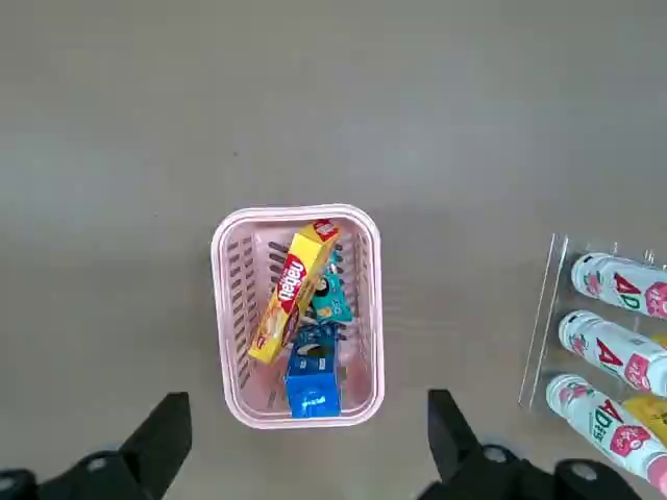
End to end, the pink basket spans about 0.277 m.
From the camera's viewpoint, the farther of the teal packet at [329, 304] and the yellow-orange pack at [311, 247] is the teal packet.
The width of the pink basket is 0.197 m.
